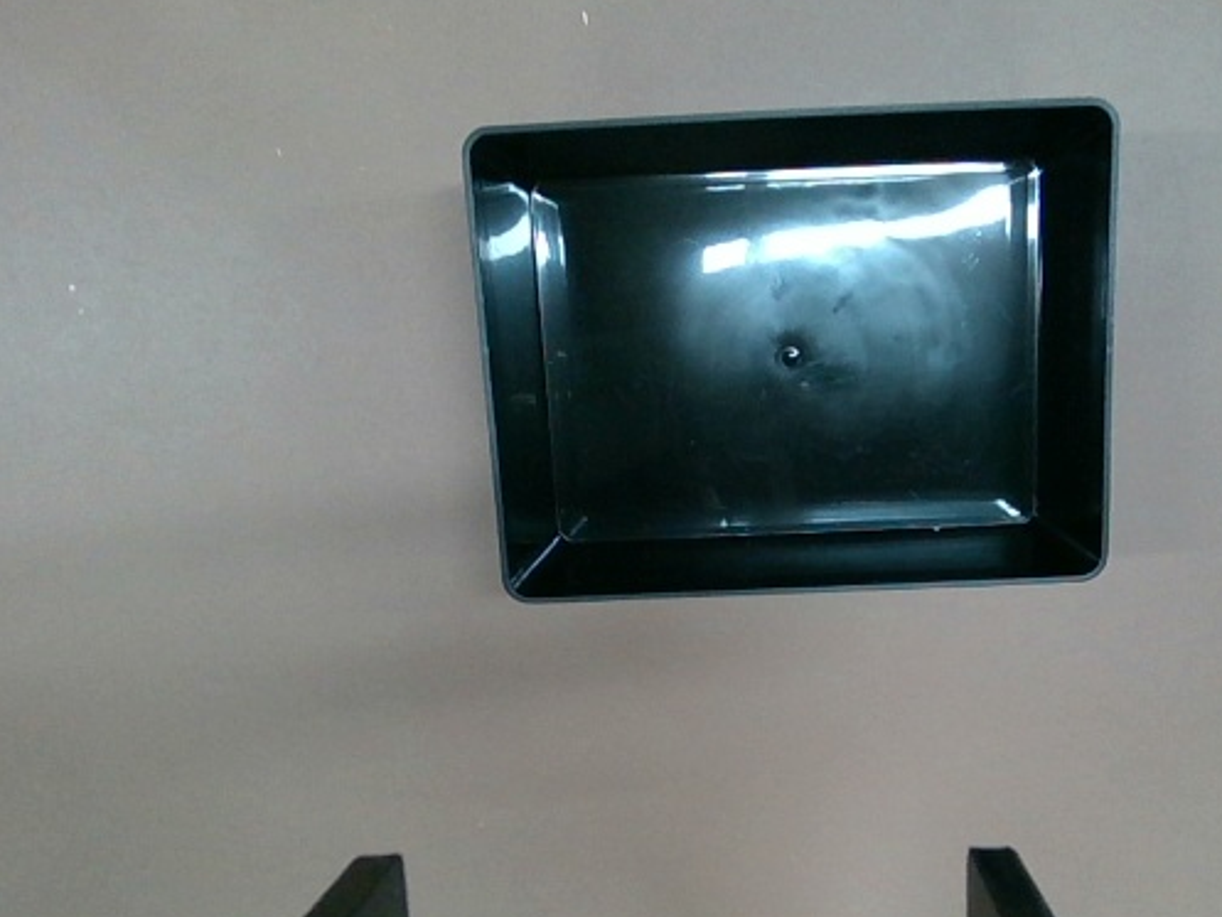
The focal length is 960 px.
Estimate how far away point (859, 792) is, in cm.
63.9
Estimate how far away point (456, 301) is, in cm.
57.6
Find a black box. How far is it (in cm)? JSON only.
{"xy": [1078, 345], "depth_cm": 52.1}
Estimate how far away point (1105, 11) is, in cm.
53.6
